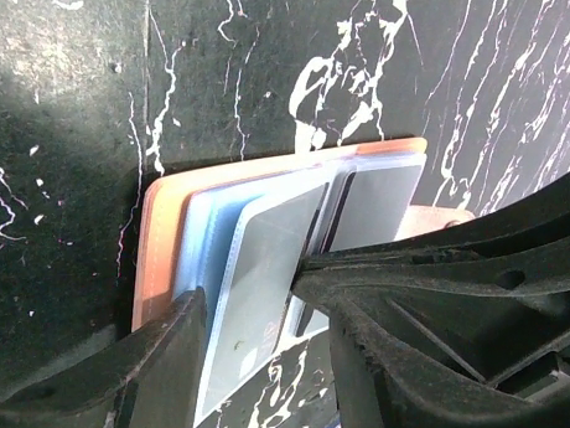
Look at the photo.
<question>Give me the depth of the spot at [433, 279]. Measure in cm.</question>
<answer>About 16.9 cm.</answer>
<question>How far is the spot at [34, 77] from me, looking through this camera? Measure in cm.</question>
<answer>About 9.5 cm.</answer>
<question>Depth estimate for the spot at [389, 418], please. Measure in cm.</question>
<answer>About 7.2 cm.</answer>
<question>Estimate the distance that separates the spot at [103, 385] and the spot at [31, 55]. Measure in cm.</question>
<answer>About 6.3 cm.</answer>
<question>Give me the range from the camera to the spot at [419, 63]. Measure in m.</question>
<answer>About 0.206 m.</answer>
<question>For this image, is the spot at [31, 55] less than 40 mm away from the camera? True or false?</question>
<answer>False.</answer>
